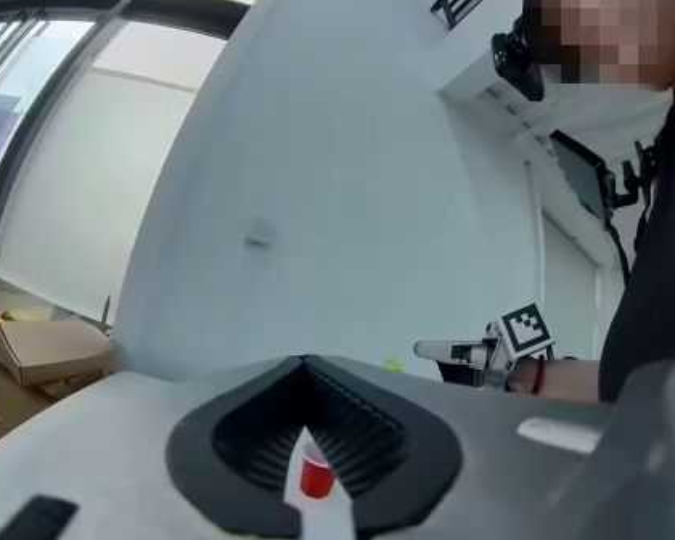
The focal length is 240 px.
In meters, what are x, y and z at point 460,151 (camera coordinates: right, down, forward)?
(0.751, -0.674, 1.299)

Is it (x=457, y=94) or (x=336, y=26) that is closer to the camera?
(x=336, y=26)

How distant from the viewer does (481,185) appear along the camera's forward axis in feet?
4.51

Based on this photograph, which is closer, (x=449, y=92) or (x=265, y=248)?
(x=265, y=248)

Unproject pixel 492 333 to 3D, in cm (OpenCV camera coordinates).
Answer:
(22.2, 9.3, 32.8)

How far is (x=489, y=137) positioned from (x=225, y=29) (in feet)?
6.37

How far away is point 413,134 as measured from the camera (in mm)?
1121

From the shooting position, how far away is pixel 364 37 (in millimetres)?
1036

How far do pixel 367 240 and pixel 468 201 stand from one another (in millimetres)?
757

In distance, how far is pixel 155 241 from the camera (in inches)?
23.75

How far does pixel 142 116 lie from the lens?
2.687ft

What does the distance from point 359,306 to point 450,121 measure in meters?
1.25

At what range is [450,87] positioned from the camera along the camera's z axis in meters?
1.22

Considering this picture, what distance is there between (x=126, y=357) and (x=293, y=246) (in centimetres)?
65.3

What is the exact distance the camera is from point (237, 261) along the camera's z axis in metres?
0.73

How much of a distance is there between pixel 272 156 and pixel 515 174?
6.166 feet

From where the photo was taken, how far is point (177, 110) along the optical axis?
90.5 centimetres

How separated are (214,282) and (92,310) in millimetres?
655

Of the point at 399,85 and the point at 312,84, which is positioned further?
the point at 399,85

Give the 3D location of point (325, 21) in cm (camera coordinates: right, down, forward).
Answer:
(-0.3, -133.6, 93.0)

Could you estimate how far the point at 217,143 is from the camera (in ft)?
2.30
